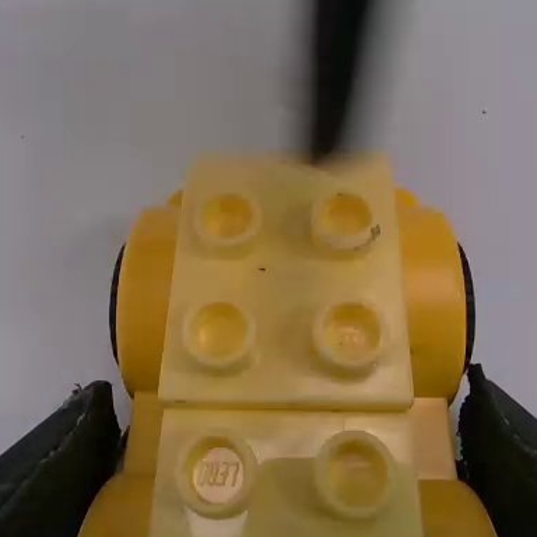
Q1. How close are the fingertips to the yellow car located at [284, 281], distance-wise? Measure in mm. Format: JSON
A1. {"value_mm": 33}

